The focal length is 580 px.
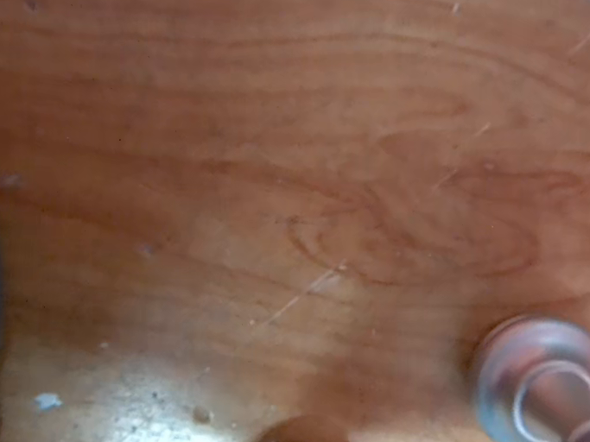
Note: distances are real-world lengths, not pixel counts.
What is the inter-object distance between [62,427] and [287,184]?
6.2 centimetres

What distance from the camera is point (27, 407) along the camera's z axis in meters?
0.110

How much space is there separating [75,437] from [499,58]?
10.3cm

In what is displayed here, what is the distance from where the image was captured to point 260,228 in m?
0.105

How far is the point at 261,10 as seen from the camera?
0.098 meters

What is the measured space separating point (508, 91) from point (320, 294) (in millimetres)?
48

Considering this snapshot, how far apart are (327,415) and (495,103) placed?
0.063 metres

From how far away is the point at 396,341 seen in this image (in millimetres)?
111

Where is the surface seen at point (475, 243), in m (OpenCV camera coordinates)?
(0.034, 0.004, 0.108)

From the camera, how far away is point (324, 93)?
0.332 ft

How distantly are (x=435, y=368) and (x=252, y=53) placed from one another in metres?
0.065

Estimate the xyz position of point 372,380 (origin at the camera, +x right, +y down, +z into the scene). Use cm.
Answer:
(1.5, 2.9, 11.3)

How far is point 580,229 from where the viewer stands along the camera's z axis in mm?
108

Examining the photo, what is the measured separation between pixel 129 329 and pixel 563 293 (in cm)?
8.3

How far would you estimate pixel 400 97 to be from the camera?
0.102 metres

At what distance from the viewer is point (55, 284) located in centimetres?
10.6

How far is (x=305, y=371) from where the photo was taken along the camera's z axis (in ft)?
0.366

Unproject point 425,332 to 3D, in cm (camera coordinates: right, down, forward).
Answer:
(2.5, 2.0, 11.1)
